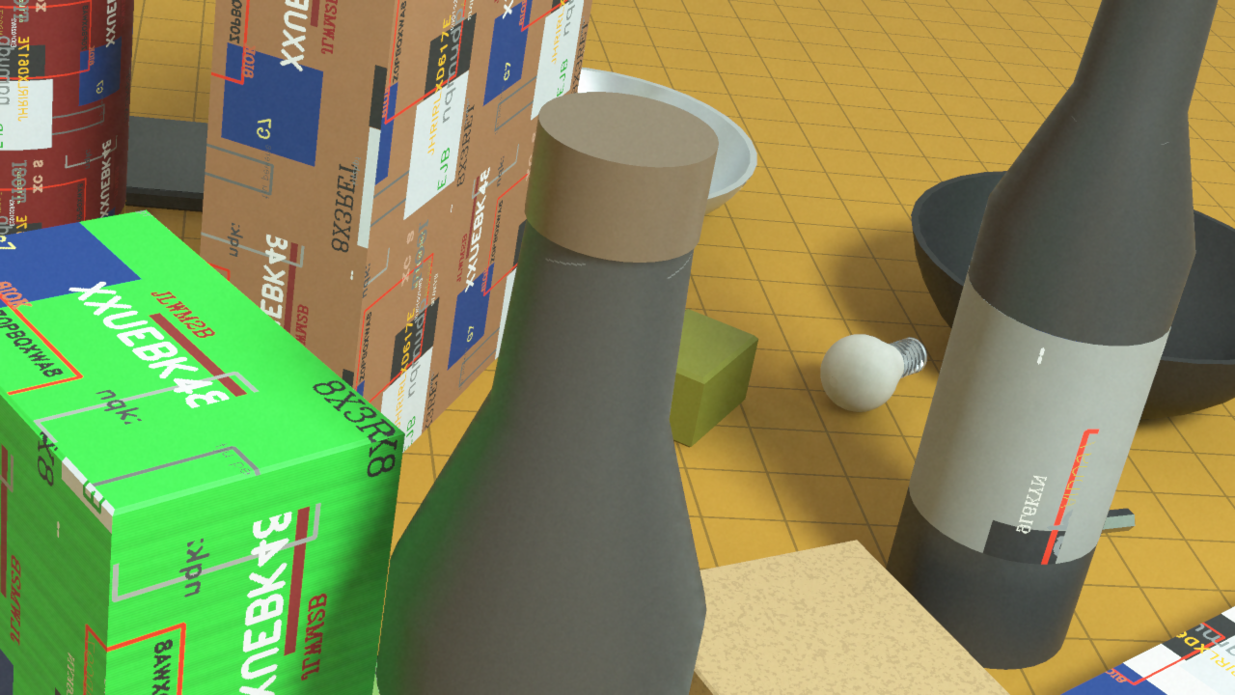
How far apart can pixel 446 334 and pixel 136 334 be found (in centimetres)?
26.4

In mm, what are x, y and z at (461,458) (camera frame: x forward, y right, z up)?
(345, -28, -20)

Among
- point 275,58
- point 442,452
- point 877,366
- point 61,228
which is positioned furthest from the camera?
point 877,366

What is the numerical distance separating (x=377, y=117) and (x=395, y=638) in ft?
0.740

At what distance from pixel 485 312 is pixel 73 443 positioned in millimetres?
336

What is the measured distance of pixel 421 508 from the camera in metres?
0.357

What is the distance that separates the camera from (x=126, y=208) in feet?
2.528

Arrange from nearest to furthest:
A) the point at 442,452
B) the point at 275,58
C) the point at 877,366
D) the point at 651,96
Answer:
the point at 275,58
the point at 442,452
the point at 877,366
the point at 651,96

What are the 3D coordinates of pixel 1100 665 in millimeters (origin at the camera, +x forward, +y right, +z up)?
(607, 151, -99)

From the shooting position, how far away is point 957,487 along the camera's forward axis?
576 millimetres

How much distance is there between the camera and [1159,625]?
0.631 metres

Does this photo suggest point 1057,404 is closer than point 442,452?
Yes

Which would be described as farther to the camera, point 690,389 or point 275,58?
point 690,389

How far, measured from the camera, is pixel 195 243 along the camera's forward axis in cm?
75.4

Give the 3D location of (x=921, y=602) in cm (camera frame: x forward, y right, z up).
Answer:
(59.7, 9.3, -7.8)

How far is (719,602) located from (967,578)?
80mm

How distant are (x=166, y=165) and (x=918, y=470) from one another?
14.03 inches

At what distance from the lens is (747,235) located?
2.764 ft

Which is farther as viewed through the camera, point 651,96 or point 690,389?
point 651,96

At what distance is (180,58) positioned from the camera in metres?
0.913

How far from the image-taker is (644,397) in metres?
0.330

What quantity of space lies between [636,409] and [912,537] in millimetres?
285

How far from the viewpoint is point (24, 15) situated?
1.991ft
